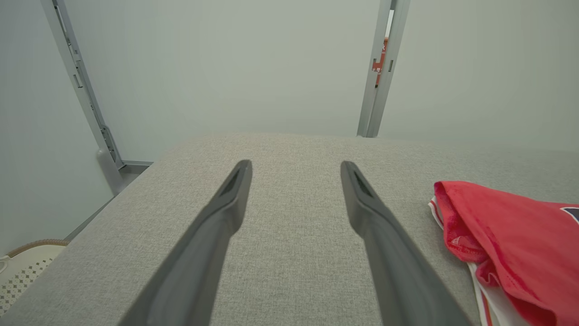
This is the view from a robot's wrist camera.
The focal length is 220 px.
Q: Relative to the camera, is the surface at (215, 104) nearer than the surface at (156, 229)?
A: No
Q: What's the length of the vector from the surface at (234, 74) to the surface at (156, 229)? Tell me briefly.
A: Between the surface at (234, 74) and the surface at (156, 229), the distance is 590 mm.
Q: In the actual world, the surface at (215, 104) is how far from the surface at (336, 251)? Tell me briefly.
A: Going straight from the surface at (215, 104) to the surface at (336, 251) covers 692 mm.
